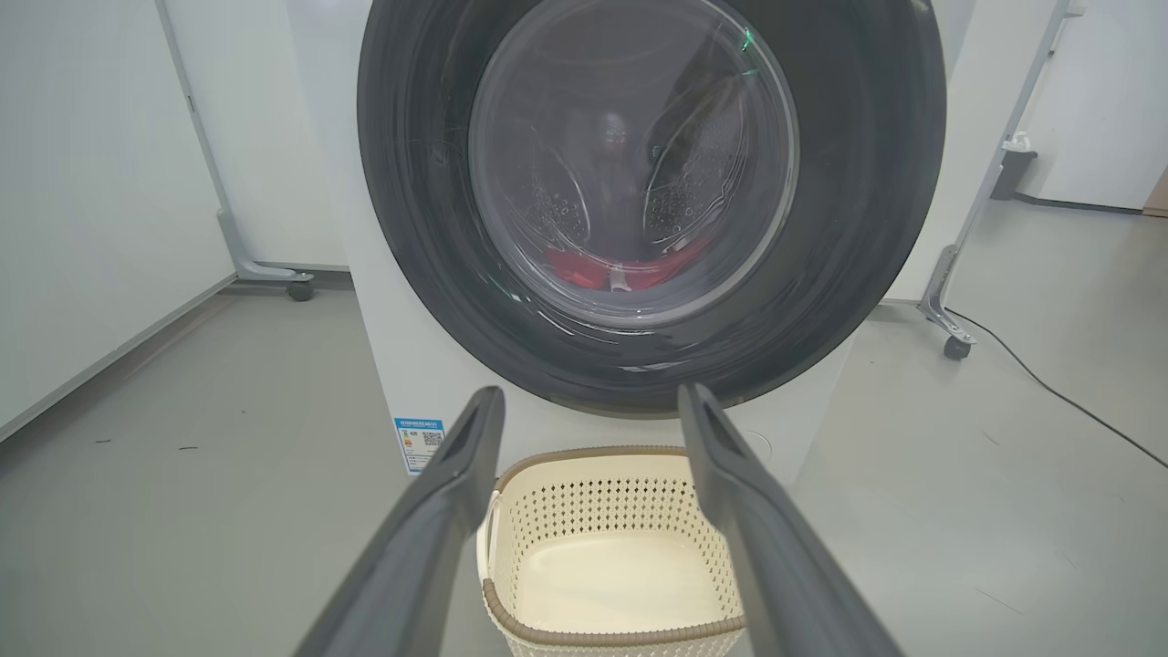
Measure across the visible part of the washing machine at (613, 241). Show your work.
Actual size ≈ 50.4 cm
Edge pixels: (343, 241), (913, 241)
Size in pixels = 913 - 343 = 570 px
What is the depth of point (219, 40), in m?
0.793
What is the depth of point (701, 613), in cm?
48.1
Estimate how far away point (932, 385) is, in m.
0.890
